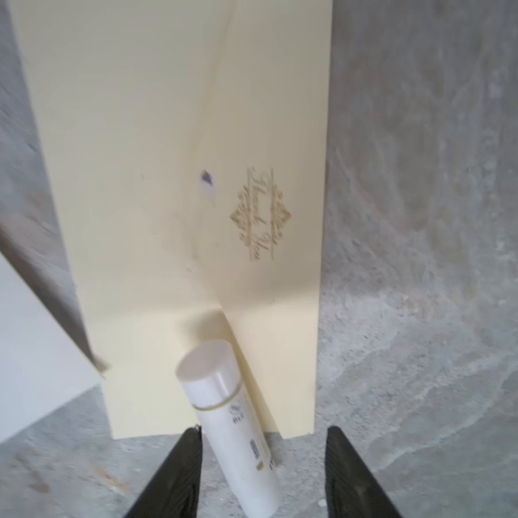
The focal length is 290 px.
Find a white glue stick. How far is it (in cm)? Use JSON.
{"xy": [229, 417], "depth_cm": 12.4}
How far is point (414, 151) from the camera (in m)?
0.119
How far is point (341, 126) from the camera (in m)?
0.116
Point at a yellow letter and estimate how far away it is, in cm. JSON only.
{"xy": [149, 180], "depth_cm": 11.9}
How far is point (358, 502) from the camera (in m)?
0.062
